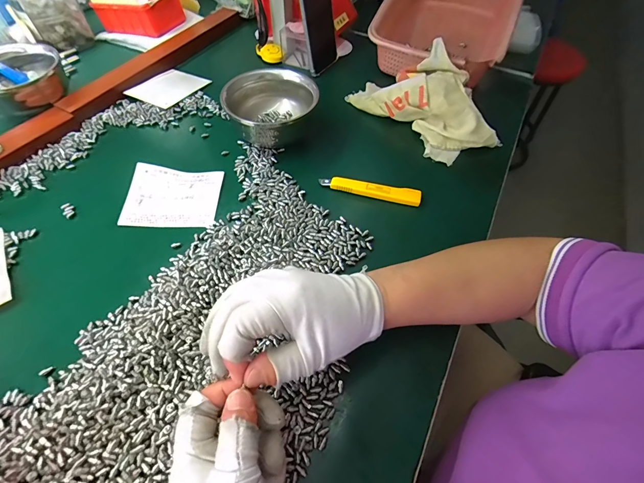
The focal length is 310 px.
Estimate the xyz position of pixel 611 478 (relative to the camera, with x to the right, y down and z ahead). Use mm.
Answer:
(174, 143, 189)

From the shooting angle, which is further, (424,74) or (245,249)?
(424,74)

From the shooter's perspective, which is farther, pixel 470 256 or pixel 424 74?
pixel 424 74

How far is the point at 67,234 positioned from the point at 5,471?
0.229 meters

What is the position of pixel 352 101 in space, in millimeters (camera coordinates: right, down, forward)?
(50, -229, 511)

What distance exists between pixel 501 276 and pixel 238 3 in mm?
730

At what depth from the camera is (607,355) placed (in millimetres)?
229

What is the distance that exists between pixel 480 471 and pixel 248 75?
19.05 inches

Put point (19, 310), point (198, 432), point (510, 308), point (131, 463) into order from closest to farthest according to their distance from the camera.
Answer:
point (198, 432), point (131, 463), point (510, 308), point (19, 310)

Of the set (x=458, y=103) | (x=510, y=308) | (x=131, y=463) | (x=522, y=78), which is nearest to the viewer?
(x=131, y=463)

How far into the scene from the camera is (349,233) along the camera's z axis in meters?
0.363

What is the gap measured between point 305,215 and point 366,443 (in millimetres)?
237

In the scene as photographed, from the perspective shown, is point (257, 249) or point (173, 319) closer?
point (173, 319)

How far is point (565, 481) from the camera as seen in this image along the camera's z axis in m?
0.201

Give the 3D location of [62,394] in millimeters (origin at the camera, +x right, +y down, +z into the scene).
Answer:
(-216, 127, 261)

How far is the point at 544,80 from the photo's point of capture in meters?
1.246

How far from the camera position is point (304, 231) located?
0.365 meters

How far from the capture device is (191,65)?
577 mm

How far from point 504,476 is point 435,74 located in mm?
463

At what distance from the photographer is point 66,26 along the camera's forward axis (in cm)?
56.7

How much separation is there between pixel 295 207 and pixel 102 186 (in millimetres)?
254

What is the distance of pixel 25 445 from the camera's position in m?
0.240

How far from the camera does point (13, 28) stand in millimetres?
569
